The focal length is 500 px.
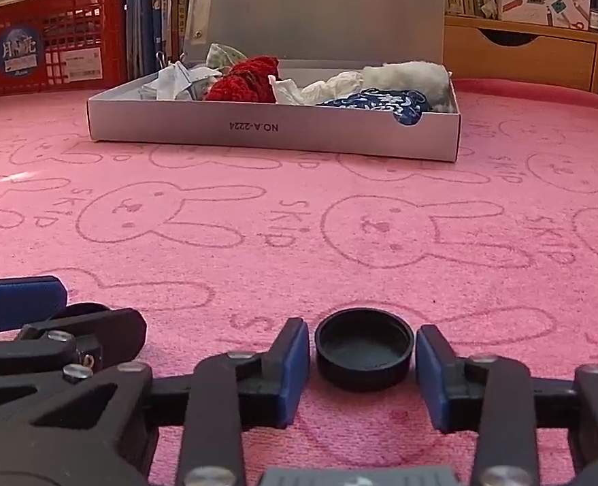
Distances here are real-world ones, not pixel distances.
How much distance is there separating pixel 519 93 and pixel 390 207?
37.3 cm

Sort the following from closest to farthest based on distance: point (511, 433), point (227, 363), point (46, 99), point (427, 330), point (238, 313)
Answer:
point (511, 433), point (227, 363), point (427, 330), point (238, 313), point (46, 99)

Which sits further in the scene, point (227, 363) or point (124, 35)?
point (124, 35)

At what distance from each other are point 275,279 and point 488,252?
0.103 metres

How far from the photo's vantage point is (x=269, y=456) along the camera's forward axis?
0.138 meters

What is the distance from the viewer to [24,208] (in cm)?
28.6

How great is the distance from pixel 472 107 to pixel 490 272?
12.96 inches

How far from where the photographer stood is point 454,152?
13.37 inches

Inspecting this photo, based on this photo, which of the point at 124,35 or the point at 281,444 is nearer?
the point at 281,444

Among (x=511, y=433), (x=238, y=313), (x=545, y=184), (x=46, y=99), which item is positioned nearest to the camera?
(x=511, y=433)

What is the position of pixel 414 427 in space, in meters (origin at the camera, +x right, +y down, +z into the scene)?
(0.034, 0.056, 0.144)

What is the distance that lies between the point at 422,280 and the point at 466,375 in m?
0.119

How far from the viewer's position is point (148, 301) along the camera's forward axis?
20.4 centimetres

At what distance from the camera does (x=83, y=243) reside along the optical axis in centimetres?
24.7

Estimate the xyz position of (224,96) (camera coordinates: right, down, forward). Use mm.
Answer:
(-63, -120, 408)

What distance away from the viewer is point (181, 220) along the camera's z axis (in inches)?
10.52

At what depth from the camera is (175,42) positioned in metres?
0.619

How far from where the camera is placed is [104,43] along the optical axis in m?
0.605

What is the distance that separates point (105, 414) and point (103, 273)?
0.523 ft

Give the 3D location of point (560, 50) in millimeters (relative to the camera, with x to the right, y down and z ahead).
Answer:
(318, -236, 530)

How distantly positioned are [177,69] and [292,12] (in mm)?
197

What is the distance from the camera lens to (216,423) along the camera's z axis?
0.075m

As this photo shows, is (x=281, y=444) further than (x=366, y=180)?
No
